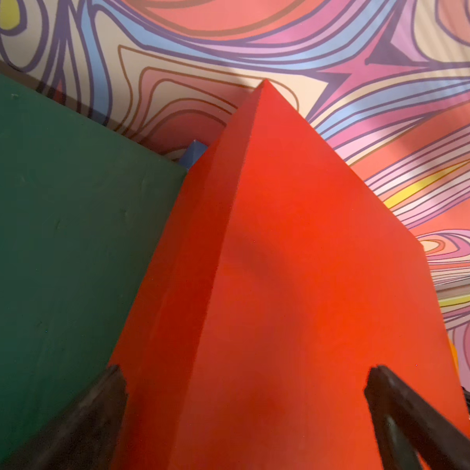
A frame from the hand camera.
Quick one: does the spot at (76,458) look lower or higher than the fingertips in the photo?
lower
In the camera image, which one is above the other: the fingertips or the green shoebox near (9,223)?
the green shoebox near (9,223)
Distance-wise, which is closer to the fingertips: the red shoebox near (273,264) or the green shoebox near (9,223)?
red shoebox
